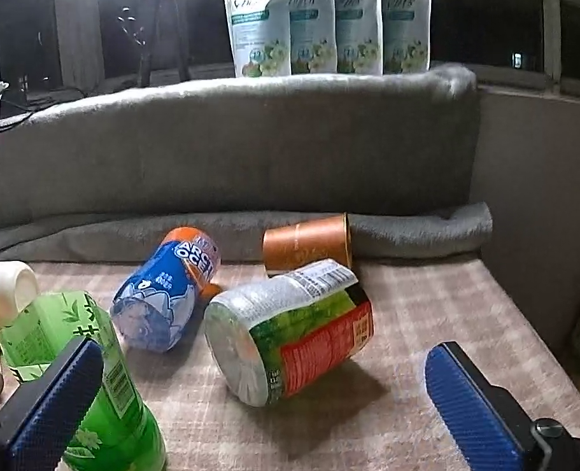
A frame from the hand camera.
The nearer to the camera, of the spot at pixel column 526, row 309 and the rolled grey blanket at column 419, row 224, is the rolled grey blanket at column 419, row 224.
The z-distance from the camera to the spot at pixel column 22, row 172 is 44.1 cm.
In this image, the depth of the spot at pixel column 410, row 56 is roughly 49.7 cm.
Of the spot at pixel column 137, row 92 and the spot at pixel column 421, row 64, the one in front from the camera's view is the spot at pixel column 137, row 92.
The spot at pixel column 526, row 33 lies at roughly 103.3 cm from the camera.
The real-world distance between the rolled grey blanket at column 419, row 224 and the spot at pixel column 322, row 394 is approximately 23.4 cm.
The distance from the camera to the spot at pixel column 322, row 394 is 26.6 cm.
